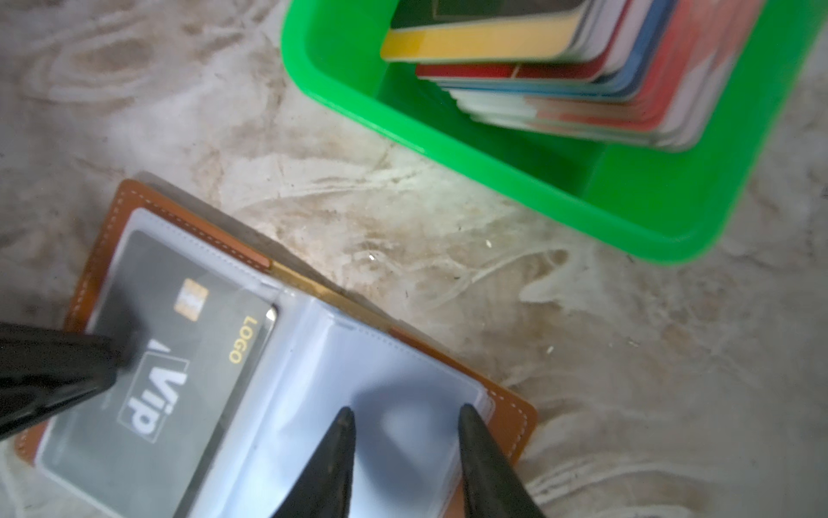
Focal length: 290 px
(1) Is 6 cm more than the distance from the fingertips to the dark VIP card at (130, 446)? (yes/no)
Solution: No.
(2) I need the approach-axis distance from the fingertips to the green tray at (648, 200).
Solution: Around 0.6 cm.
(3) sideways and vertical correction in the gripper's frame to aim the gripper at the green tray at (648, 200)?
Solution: 5.7 cm right, then 6.8 cm up.
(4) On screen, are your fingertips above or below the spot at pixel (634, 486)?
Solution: Above.
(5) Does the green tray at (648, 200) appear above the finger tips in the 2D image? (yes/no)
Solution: Yes.
